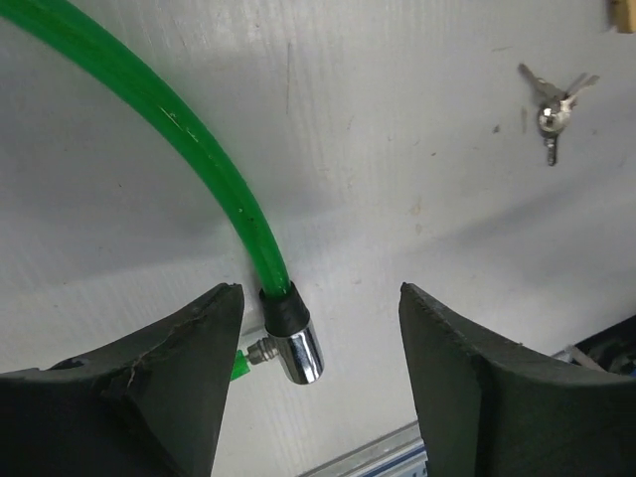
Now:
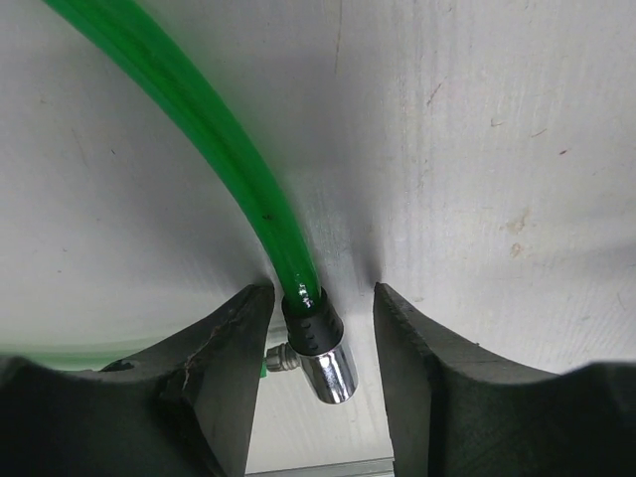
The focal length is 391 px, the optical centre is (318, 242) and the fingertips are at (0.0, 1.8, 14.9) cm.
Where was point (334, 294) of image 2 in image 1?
[296, 287]
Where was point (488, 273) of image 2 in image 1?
[403, 250]
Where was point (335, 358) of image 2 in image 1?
[305, 338]
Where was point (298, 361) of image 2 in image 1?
[277, 348]
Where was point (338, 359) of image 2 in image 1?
[307, 339]
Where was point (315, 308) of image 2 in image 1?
[288, 294]
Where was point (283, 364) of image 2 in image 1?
[264, 354]
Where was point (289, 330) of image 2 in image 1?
[267, 318]
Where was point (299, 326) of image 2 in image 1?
[278, 310]
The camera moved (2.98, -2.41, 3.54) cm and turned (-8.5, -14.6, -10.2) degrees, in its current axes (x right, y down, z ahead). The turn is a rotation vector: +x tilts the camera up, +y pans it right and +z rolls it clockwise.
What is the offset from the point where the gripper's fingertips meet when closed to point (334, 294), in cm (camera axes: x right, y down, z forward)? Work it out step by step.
Same point in image 1: (296, 287)
Lens distortion: small
Corrected for the turn = (296, 287) rotated by (8.5, 14.6, 10.2) degrees = (394, 233)
Parallax in y = 233 - 294 = -61 px
Pixels from centre = 233 - 242 = -9 px
Depth = (focal length · move down - pixels from centre · move ahead) / parallax = (391 · (-2.41) - (-9) · 3.54) / (-61) = (-942.31 - (-31.86)) / (-61) = -910.45 / (-61) = 14.9 cm
Right of the camera = (x - centre x) · depth / focal length = (334 - 318) · 14.9 / 391 = 0.6 cm
Down from the camera = (y - centre y) · depth / focal length = (294 - 242) · 14.9 / 391 = 2.0 cm
From the fingertips = (right, down, depth) - fingertips = (0.6, 2.0, 14.9) - (0.0, 1.8, 14.9) = (0.6, 0.2, 0.0) cm
If I closed now, would that point be between the fingertips? yes
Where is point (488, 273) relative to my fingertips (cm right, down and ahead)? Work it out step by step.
Same point in image 1: (403, 250)
Lens distortion: small
Corrected for the turn = (403, 250) rotated by (8.5, 14.6, 10.2) degrees = (519, 216)
Parallax in y = 216 - 273 = -57 px
Pixels from centre = 216 - 242 = -26 px
Depth = (focal length · move down - pixels from centre · move ahead) / parallax = (391 · (-2.41) - (-26) · 3.54) / (-57) = (-942.31 - (-92.04)) / (-57) = -850.27 / (-57) = 14.9 cm
Right of the camera = (x - centre x) · depth / focal length = (488 - 318) · 14.9 / 391 = 6.5 cm
Down from the camera = (y - centre y) · depth / focal length = (273 - 242) · 14.9 / 391 = 1.2 cm
From the fingertips = (right, down, depth) - fingertips = (6.5, 1.2, 14.9) - (0.0, 1.8, 14.9) = (6.5, -0.6, 0.0) cm
If I closed now, would that point be between the fingertips? no
